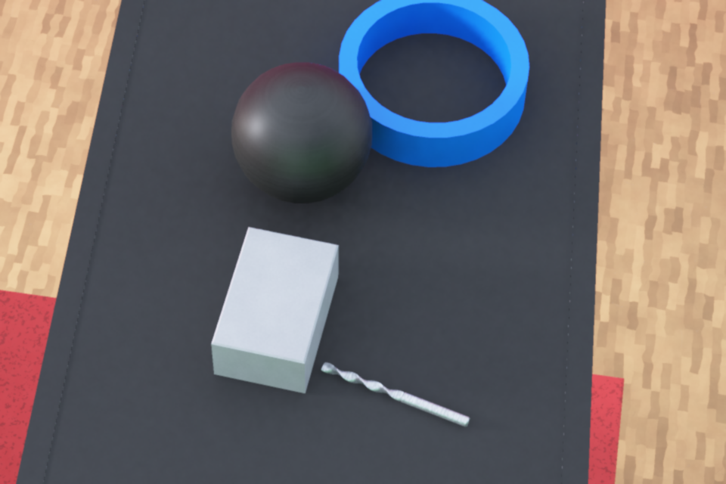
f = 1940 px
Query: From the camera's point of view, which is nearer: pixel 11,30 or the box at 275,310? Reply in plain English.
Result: The box at 275,310, I think.
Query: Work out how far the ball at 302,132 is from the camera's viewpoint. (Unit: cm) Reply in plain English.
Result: Looks like 88.3 cm.
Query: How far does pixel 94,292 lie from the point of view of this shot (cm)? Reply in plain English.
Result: Approximately 90.5 cm.
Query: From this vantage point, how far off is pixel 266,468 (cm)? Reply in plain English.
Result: 85.6 cm.
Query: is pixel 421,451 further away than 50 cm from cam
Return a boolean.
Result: True
